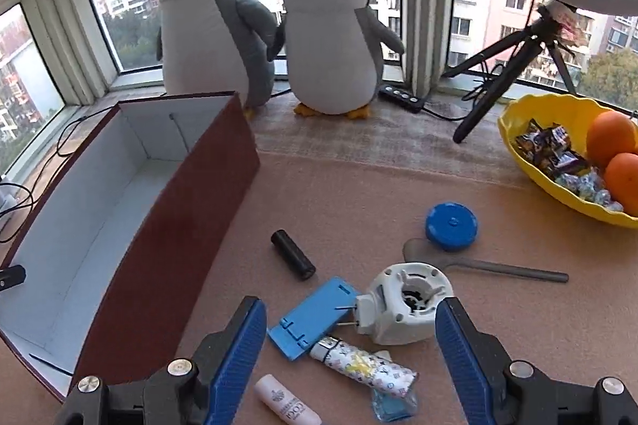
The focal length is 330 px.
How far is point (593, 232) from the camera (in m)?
0.295
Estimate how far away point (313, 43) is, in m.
0.355
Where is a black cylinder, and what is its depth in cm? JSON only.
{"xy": [293, 255], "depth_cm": 28.8}
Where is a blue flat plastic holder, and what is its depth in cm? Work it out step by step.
Position in the image: (313, 316)
Edge pixels: (278, 349), (350, 284)
Size in the image = √((350 - 278)² + (349 - 284)²) = 97 px
Real size ≈ 8.0 cm
Distance from the camera = focal length × real size / size in the image = 330 × 8.0 / 97 = 27.2 cm
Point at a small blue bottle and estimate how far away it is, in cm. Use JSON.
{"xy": [394, 405], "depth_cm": 20.4}
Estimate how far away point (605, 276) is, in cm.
26.2
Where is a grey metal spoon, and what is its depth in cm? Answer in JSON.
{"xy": [489, 265], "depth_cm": 28.0}
